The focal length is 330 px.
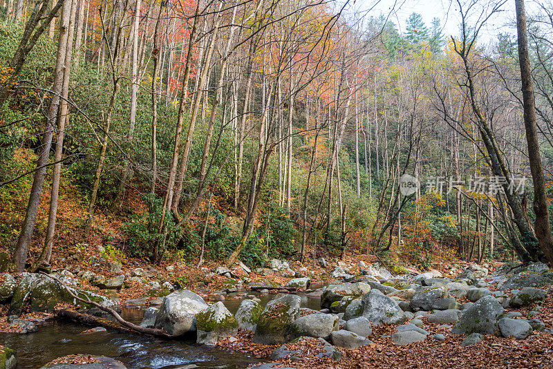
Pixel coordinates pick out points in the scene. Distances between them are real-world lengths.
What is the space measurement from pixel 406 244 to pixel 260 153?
10962 mm

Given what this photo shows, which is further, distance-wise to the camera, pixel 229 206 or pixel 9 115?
pixel 229 206

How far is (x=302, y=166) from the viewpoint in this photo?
72.7ft

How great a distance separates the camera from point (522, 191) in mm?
11016

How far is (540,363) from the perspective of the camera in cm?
316

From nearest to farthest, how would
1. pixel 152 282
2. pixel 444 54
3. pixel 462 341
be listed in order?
pixel 462 341 → pixel 152 282 → pixel 444 54

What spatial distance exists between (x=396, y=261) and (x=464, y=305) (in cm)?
967

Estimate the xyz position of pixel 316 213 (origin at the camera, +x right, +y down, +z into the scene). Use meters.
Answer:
(1.93, 1.40, 16.17)

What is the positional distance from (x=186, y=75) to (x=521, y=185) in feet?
37.8

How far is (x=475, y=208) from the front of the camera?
2089cm

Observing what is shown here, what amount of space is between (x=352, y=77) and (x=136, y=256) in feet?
41.8

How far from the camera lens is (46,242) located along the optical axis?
747 cm

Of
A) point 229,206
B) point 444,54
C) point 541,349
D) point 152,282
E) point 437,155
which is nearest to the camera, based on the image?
point 541,349

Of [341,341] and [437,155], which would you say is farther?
[437,155]

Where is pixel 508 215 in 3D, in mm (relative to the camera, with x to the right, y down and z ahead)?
(9238, 1225, 13242)

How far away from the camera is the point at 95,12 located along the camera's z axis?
18875 mm

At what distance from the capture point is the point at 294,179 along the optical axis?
18.8 meters

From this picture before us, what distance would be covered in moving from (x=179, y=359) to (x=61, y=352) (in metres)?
1.53

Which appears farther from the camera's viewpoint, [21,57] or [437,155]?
[437,155]

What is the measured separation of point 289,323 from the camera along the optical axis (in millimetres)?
5383

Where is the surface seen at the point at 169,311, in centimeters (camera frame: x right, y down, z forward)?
(-175, 208, 543)

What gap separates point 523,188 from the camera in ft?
35.0

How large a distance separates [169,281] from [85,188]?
4.97m
